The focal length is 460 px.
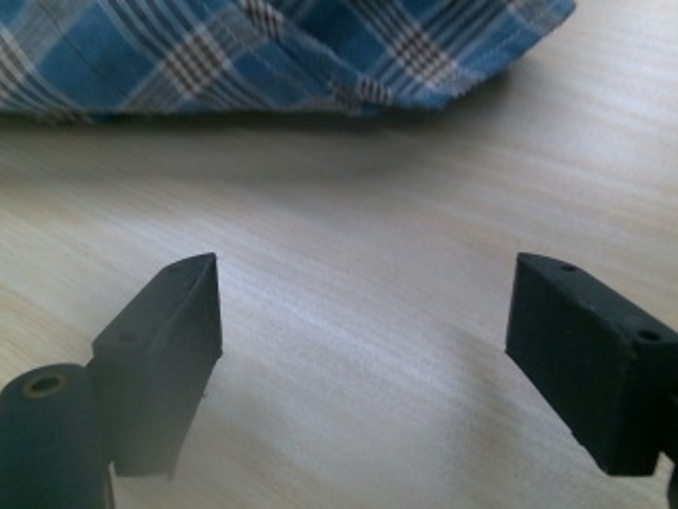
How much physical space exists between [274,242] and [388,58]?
0.263 ft

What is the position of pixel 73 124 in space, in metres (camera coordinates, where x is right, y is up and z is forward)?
(-0.103, 0.050, 0.174)

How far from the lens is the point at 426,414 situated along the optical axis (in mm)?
125

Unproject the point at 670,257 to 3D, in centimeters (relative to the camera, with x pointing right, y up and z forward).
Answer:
(10.1, -0.1, 14.2)

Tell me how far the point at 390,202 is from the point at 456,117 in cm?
4.6

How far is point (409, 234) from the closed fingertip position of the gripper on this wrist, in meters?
0.041

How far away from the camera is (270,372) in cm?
12.7

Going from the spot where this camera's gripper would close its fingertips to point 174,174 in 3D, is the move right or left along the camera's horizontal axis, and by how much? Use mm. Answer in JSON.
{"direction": "left", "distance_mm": 63}

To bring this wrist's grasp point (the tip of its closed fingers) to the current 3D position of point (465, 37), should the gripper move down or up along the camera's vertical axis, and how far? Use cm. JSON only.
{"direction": "up", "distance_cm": 8.5}

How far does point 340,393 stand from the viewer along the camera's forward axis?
0.126m

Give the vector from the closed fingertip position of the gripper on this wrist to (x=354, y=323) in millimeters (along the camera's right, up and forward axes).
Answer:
(-1, -14, 22)

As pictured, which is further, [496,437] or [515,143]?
[515,143]

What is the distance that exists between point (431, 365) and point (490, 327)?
0.067 ft

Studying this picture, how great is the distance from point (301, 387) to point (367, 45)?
0.398 ft

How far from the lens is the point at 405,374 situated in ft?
0.423

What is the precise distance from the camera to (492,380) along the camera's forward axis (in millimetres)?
127

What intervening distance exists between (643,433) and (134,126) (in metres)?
0.178

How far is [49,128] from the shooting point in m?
0.173

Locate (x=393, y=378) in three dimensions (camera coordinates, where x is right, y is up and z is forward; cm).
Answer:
(1.5, -3.4, 12.8)

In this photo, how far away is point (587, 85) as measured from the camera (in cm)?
17.3

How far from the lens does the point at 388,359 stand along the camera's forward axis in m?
0.130

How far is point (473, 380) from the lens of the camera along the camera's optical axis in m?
0.127

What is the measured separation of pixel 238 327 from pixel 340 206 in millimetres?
51
